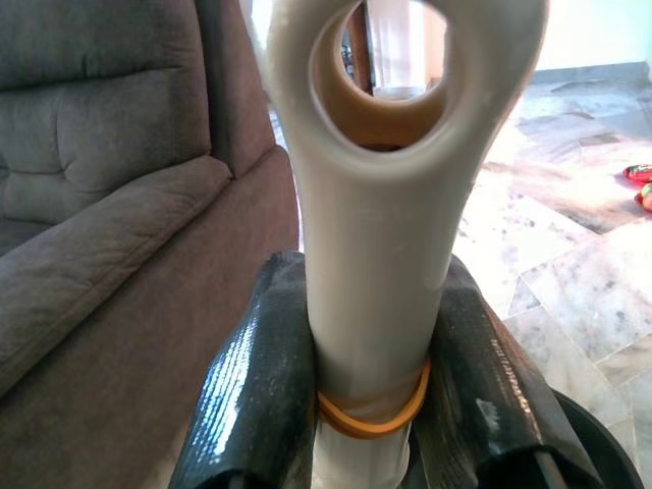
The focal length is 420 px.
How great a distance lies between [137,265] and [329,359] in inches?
27.15

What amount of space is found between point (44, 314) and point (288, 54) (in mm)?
621

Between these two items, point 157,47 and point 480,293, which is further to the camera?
point 157,47

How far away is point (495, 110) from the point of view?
0.211 feet

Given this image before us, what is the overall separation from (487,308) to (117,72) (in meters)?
0.932

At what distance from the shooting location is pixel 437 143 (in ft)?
0.207

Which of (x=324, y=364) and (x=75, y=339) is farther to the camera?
(x=75, y=339)

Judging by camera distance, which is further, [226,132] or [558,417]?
[226,132]

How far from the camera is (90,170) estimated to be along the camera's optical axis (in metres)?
0.866

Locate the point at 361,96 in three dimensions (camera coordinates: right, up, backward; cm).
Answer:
(0.6, 2.5, -7.2)

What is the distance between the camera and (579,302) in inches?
40.73

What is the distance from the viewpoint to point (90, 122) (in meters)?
0.843

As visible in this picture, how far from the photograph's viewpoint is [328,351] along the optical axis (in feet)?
0.207

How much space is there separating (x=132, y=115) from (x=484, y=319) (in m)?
0.894

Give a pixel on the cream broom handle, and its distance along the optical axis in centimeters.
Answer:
[382, 275], 5.6 centimeters

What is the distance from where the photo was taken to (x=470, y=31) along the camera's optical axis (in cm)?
6.2

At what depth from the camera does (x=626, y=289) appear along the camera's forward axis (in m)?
1.040

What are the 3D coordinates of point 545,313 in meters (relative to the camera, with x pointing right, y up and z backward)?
(0.537, -0.178, -1.027)
